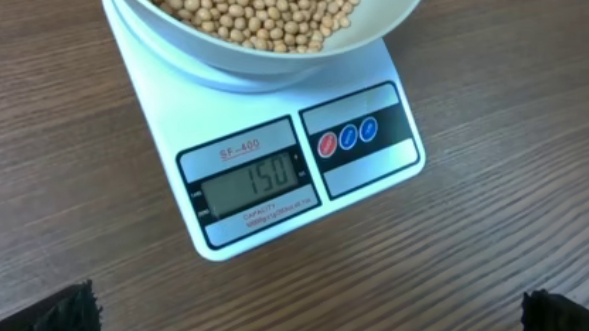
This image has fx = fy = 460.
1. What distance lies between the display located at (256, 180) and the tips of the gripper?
Looks like 16.5 cm.
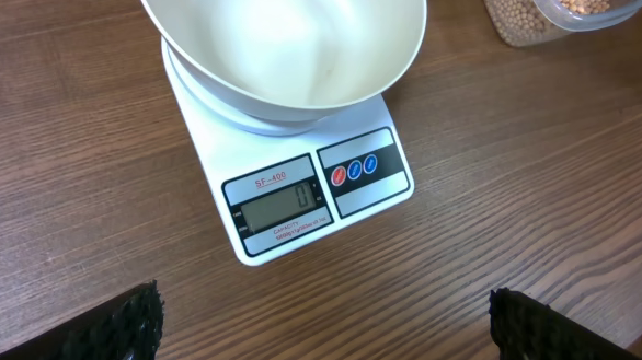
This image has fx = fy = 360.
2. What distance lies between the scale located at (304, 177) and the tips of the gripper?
Looks like 17.1 cm.
